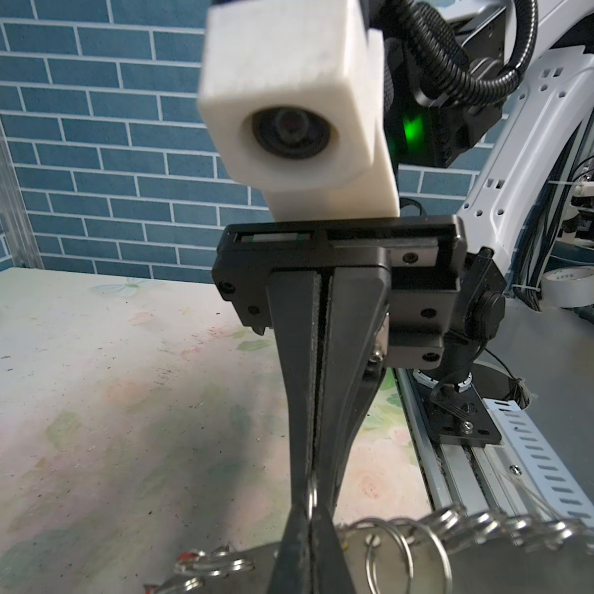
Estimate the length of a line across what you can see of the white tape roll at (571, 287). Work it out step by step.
True size ≈ 7.2 cm
Opposite edges: (572, 267), (572, 307)
Size in pixels = 307 - 267 = 40 px
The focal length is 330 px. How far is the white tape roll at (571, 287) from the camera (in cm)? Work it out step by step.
Distance from the camera = focal length × true size / size in pixels = 330 × 7.2 / 40 = 59.4 cm
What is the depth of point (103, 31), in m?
0.535
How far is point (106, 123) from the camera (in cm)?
59.1
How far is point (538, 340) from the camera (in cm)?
52.7
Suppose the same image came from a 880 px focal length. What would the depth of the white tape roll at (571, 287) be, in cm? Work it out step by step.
Distance from the camera = focal length × true size / size in pixels = 880 × 7.2 / 40 = 158.4 cm
